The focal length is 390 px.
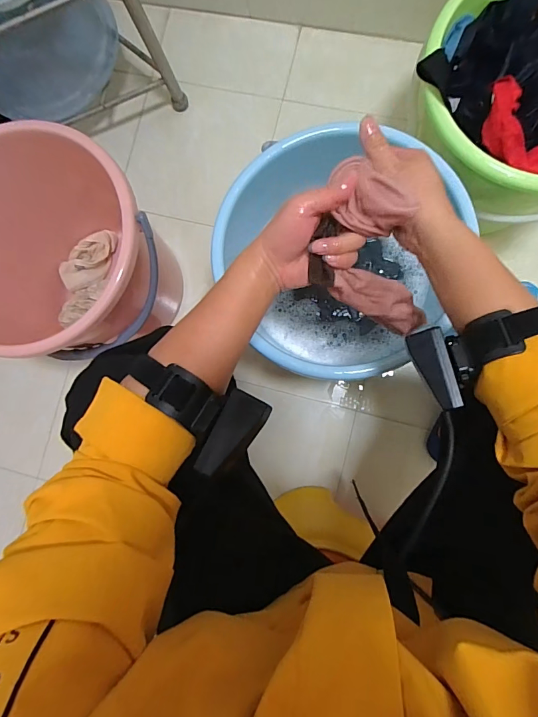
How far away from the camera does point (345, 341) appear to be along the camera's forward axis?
1.975ft

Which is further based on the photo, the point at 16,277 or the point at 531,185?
the point at 16,277

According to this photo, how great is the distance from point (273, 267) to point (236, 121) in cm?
66.9

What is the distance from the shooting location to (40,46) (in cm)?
69.3

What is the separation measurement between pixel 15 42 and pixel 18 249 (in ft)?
1.15

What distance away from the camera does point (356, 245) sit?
1.074 ft

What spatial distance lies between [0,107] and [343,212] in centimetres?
88.9

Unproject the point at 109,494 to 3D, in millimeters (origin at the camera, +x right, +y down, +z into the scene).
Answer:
(-95, 81, 243)

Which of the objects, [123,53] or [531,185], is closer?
[531,185]

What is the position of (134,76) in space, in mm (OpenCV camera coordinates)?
(-301, -642, 872)

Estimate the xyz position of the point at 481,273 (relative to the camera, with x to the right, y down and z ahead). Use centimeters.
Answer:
(16.7, -6.7, 29.8)

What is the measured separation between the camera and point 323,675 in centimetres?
20.6

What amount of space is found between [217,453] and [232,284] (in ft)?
0.45

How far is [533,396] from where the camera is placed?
0.886 feet

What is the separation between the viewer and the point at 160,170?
2.808ft

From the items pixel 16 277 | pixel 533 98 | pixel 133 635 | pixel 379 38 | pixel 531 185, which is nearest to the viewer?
pixel 133 635

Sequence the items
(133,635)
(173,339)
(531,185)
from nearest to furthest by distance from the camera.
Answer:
1. (133,635)
2. (173,339)
3. (531,185)

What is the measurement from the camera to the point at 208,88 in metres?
0.84

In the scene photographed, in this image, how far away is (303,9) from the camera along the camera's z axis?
2.571ft

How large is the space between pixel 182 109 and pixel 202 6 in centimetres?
20.8

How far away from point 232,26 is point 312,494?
98.4cm

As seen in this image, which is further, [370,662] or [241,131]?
[241,131]

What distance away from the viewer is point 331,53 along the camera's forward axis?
81.1 cm
